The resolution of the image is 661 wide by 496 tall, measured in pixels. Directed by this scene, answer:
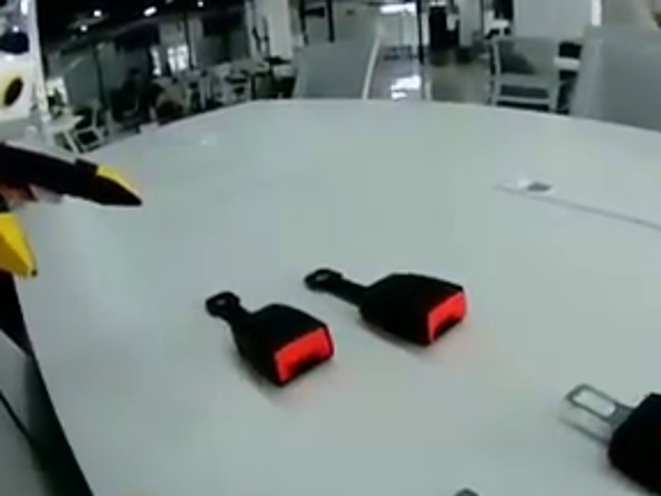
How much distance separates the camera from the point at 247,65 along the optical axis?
568.4 cm

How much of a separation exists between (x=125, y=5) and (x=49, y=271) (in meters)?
6.849

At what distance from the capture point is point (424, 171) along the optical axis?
2.417 feet

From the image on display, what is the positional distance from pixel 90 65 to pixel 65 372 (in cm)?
689.5

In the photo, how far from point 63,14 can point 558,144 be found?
6.898 metres

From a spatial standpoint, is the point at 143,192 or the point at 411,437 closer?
the point at 411,437

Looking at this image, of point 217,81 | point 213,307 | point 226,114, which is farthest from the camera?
point 217,81

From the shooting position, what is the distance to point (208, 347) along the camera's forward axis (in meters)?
0.377

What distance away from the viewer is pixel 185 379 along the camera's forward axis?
0.341m

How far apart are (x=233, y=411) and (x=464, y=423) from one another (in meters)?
0.148

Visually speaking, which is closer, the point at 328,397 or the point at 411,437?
the point at 411,437

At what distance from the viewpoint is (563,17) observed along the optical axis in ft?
13.663

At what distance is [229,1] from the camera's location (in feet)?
20.581

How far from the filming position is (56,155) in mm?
337

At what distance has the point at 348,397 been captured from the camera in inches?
11.90

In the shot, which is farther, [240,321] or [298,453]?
[240,321]

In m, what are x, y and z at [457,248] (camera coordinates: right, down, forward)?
(0.128, -0.001, 0.481)

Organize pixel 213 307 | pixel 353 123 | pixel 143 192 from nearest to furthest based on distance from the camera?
pixel 213 307 < pixel 143 192 < pixel 353 123

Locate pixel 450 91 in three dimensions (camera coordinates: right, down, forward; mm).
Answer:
(1364, -1887, 5462)

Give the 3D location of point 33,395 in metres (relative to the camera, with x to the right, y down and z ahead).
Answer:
(-0.265, 0.118, 0.355)

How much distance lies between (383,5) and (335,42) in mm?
4998

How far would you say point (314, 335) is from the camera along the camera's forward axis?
1.065ft

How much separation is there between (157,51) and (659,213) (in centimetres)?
700.5
